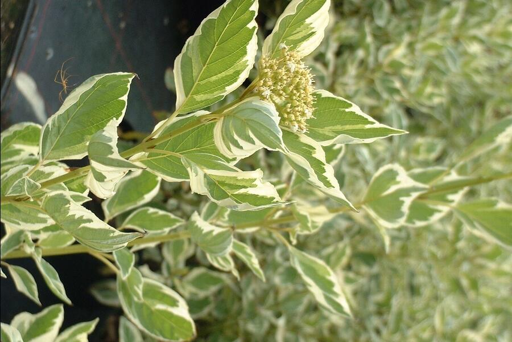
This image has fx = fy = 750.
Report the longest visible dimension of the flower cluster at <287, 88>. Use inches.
It's 1.9 in long.
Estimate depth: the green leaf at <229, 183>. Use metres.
Close to 0.403 m.
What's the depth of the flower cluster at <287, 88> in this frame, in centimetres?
About 40.6 cm.
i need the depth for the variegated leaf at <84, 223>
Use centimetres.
40.6 cm.
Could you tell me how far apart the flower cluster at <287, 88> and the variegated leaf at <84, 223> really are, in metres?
Estimated: 0.131 m.
